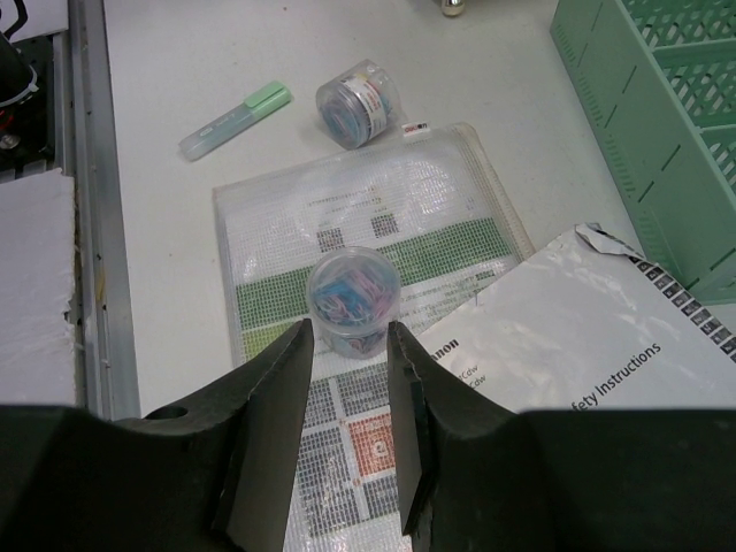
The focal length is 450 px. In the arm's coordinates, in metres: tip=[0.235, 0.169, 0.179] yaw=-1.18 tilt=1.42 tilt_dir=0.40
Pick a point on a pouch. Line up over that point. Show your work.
Pouch: at (276, 219)
Where the gripper would land: (369, 435)
Offset right in the image ≈ -0.078 m
Offset up in the image ≈ 0.174 m
Image right, in the arm's axes = (cos(yaw), sin(yaw)) = (cos(-1.18), sin(-1.18)) = (0.381, -0.925)
Image up, in the arm's axes = (-sin(yaw), cos(yaw)) = (0.925, 0.381)
Move = offset right × image right + offset up × image up = -0.078 × (0.381, -0.925) + 0.174 × (0.925, 0.381) = (0.131, 0.138) m
Target = tip + move = (0.235, 0.169) + (0.131, 0.138) = (0.366, 0.307) m
Distance to move = √(0.131² + 0.138²) = 0.190 m
Lined up already (within 0.02 m)? 0.190 ≥ 0.02, so no
